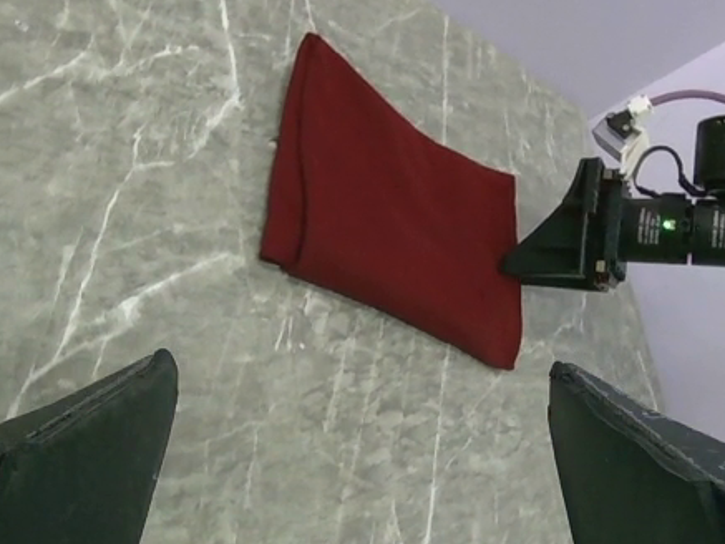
how far away is the spot at (214, 238) from the spot at (505, 428)
[centimetres] Number only.
Answer: 30.8
How far does the t-shirt at (380, 218) lie from the point of view of this shot (centimetres)? Number only.
Answer: 53.8
The t-shirt at (380, 218) to the spot at (699, 448), how far (centimetres)? Number only.
Answer: 45.4
